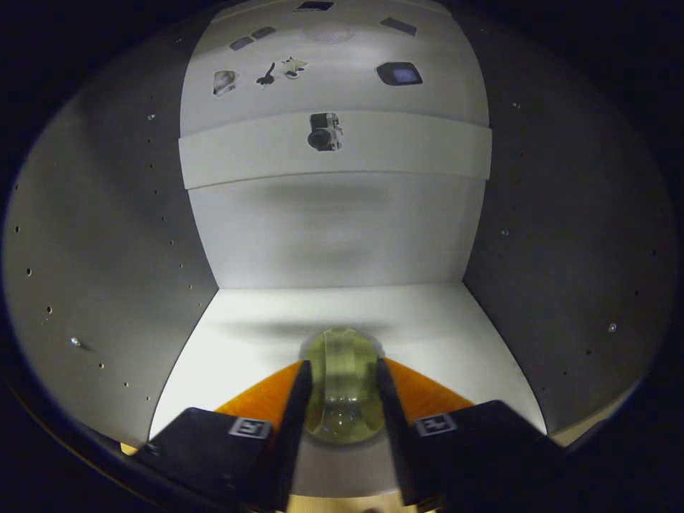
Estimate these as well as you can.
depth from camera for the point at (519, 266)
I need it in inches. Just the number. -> 7.1
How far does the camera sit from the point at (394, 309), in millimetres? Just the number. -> 259
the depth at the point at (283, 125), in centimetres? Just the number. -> 18.9
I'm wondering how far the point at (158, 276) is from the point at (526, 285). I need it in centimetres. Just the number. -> 35.8
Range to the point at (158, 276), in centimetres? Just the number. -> 18.0
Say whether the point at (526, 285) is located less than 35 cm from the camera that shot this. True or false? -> true
